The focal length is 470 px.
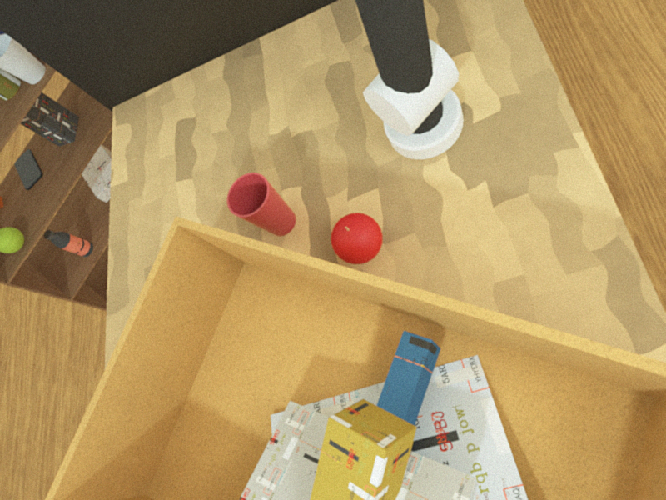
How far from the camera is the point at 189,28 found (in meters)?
0.898

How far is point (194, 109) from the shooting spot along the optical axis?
0.947m

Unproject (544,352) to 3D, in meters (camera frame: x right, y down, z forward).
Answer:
(0.226, 0.109, 0.504)

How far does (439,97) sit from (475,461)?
454mm

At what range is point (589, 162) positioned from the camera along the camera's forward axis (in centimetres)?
62.5

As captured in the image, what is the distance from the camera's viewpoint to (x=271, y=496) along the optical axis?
538 millimetres

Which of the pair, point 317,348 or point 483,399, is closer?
point 483,399

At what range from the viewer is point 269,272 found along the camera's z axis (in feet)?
2.474

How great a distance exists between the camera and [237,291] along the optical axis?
76.5 cm

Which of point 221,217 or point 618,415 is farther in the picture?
point 221,217

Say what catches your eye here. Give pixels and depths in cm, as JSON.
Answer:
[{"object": "cup", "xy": [253, 197], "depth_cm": 73.8}]

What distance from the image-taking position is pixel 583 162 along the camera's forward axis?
0.627 meters

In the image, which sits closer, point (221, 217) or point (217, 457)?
point (217, 457)

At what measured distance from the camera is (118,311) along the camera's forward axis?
33.52 inches

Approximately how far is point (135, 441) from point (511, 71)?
0.765m

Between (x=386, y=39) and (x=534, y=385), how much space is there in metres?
0.431

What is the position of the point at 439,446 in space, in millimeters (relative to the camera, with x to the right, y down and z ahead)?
(126, 233, 563)

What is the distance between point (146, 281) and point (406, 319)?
0.350m
